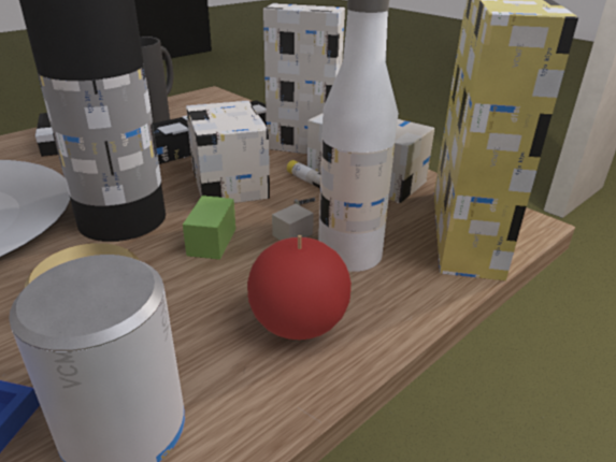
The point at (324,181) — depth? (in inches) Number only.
17.3
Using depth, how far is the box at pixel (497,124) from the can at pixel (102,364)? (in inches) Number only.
12.3
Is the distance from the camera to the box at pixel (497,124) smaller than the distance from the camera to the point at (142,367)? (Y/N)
N
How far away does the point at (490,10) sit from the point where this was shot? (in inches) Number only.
14.2
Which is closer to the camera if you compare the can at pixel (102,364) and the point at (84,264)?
can at pixel (102,364)
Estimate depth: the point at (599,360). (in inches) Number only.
49.3
